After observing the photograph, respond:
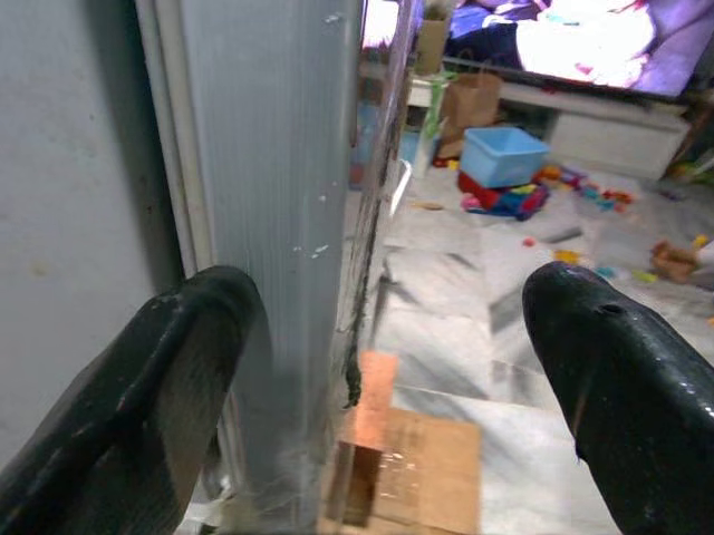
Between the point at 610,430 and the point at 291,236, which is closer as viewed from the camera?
the point at 610,430

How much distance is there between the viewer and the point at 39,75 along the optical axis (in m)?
0.082

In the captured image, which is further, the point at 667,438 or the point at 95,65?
the point at 95,65

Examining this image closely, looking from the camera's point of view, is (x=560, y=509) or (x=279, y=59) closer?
(x=279, y=59)

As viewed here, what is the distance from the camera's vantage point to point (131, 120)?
0.295 ft

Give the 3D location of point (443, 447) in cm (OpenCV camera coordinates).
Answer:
(17.9, 39.0, 97.6)

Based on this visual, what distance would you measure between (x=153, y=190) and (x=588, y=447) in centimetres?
9.8

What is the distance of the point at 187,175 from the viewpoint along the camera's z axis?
0.090 m

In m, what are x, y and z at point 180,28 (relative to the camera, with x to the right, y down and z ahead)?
(-0.030, -0.040, 0.077)

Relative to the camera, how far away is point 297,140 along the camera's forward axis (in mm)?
84

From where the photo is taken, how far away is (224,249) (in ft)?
0.321

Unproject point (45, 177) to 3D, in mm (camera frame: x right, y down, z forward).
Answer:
(-65, -18, 93)

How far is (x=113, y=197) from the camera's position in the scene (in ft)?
0.312

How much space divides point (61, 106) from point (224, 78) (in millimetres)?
33

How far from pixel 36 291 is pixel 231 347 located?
6.2cm

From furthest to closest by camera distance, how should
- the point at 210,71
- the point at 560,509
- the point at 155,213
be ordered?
the point at 560,509 → the point at 155,213 → the point at 210,71

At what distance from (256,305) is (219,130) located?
0.123 ft

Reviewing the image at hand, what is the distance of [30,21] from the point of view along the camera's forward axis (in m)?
0.078

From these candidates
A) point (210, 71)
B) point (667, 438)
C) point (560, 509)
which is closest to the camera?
point (667, 438)

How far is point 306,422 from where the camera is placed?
130 mm

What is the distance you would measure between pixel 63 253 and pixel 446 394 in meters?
1.024

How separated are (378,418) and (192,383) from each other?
32.96 inches

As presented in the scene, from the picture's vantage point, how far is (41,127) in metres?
0.088
